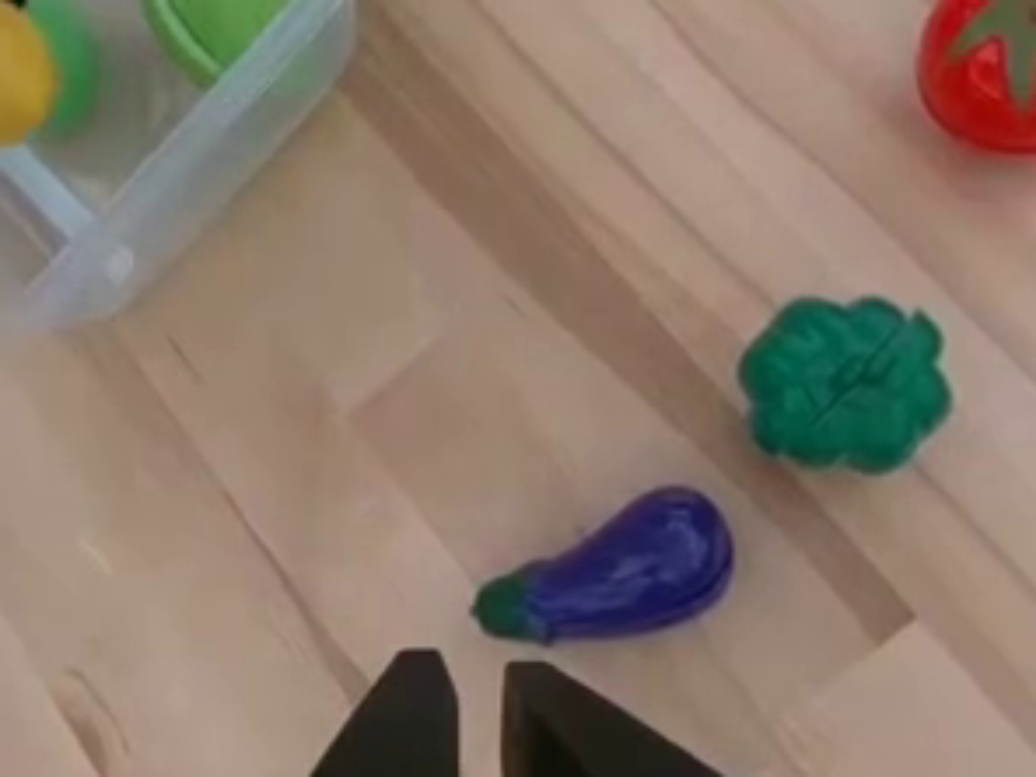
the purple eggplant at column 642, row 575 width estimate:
2.8 cm
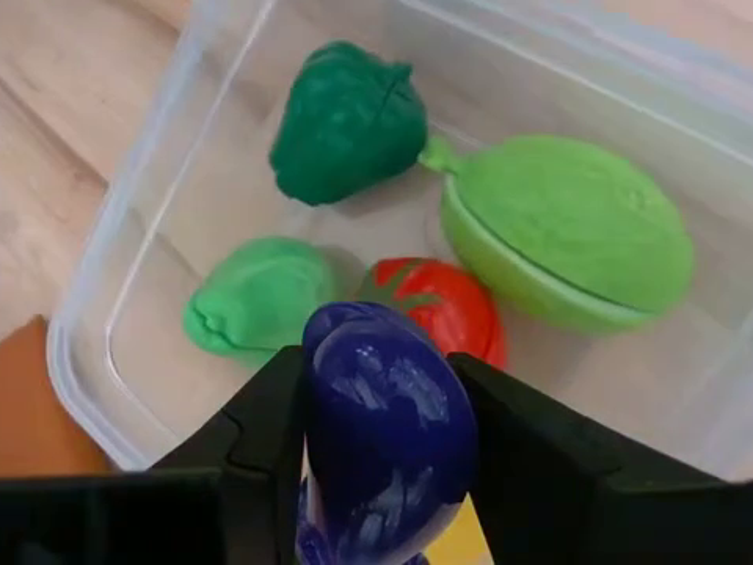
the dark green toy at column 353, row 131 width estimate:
4.3 cm
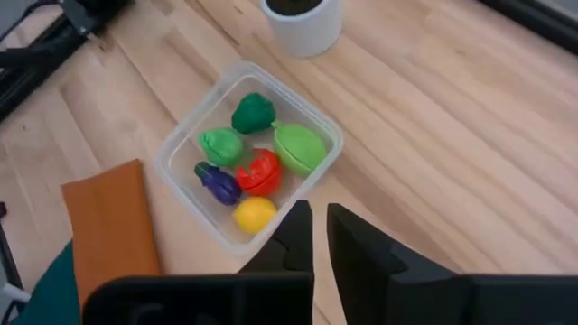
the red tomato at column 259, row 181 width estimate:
4.8 cm
